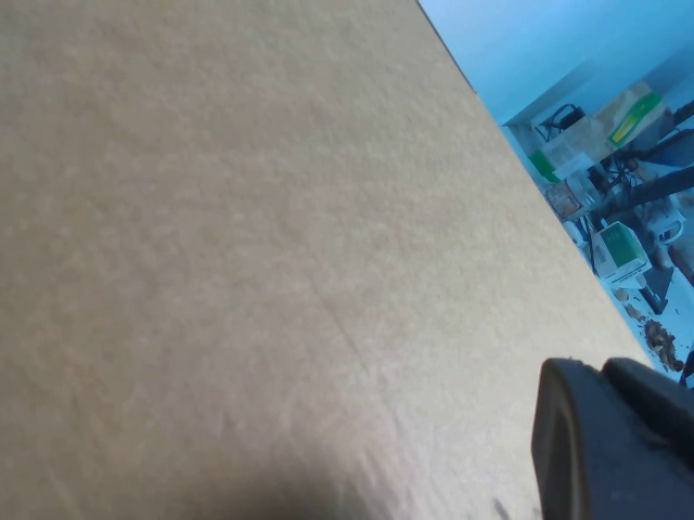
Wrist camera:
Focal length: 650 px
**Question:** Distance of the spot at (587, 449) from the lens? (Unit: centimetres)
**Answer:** Approx. 8.3 cm.

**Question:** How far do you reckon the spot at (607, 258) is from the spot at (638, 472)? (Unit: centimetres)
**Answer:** Approx. 119.2 cm.

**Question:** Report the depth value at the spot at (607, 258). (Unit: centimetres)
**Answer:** Approx. 118.2 cm.

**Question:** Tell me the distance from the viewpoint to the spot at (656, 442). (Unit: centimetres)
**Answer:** Approx. 8.5 cm.

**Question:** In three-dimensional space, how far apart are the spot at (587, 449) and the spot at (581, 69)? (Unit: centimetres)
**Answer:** Approx. 111.3 cm.

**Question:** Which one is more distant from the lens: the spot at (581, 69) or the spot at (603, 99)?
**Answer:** The spot at (603, 99).

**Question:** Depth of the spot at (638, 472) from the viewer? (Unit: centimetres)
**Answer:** Approx. 7.7 cm.

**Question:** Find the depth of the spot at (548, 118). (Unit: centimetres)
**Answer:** Approx. 127.1 cm.

